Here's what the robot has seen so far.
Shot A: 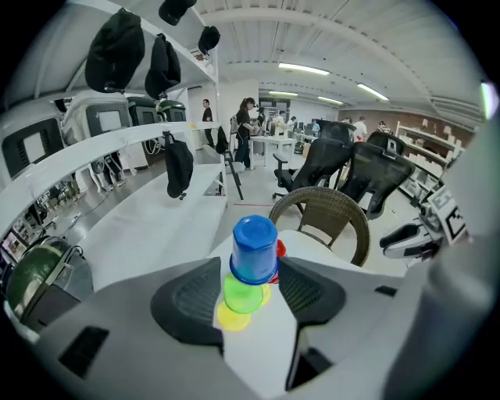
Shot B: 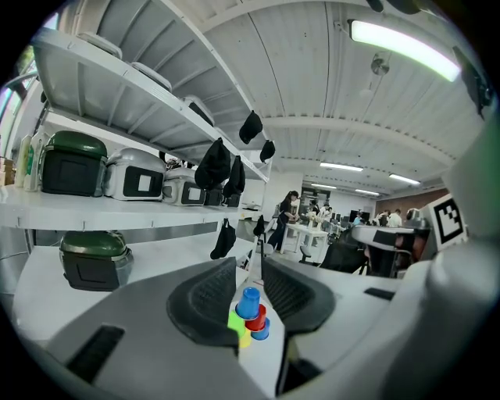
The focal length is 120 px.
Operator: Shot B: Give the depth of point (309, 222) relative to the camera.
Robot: 2.215 m
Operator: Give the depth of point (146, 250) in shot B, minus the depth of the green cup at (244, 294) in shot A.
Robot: 0.529 m
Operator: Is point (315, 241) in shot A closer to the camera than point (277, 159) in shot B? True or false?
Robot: True
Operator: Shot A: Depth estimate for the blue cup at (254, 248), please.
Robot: 0.079 m
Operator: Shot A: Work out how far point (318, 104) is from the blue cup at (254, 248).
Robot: 6.765 m
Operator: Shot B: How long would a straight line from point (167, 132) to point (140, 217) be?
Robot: 0.534 m
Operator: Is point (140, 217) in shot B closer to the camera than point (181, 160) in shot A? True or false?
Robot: True
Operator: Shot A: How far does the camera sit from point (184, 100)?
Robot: 1.006 m
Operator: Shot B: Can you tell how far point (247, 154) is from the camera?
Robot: 4.599 m
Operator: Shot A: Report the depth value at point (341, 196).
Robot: 0.575 m
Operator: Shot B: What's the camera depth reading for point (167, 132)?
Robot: 0.557 m
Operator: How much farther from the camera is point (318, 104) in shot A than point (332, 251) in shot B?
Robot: 3.262 m
